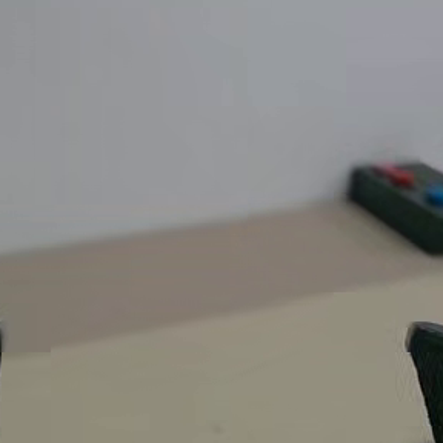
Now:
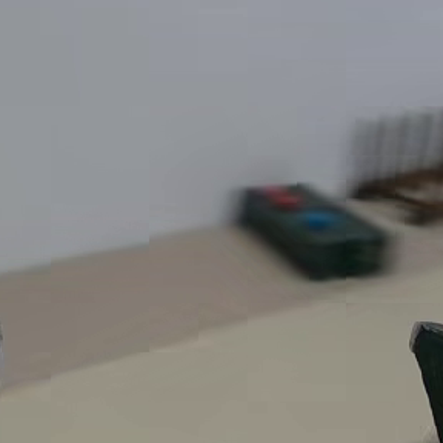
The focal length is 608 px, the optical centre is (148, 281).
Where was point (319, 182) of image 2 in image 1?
[437, 161]
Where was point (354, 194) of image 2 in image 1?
out of view
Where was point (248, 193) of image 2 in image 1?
[362, 168]
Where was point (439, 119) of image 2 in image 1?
out of view
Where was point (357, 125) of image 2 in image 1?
out of view
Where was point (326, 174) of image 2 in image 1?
out of view
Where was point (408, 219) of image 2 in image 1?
out of view
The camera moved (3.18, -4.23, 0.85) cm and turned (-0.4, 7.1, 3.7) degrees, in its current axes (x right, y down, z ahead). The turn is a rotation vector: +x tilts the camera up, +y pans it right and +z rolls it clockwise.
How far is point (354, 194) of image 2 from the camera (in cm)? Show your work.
In image 1: out of view, so can't triangulate
Depth ≈ 78.2 cm
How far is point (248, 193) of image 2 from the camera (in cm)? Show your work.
In image 1: (362, 168)
Lens distortion: small
With the camera's turn undone = (362, 168) rotated by (0.4, -7.1, -3.7) degrees = (273, 157)
Disparity in y = 157 - 193 = -36 px
Pixels from centre = 157 - 281 = -124 px
Depth = (focal length * move down - pixels from centre * move ahead) / disparity = (608 * (-4.23) - (-124) * 0.85) / (-36) = (-2571.84 - (-105.4)) / (-36) = -2466.44 / (-36) = 68.5 cm
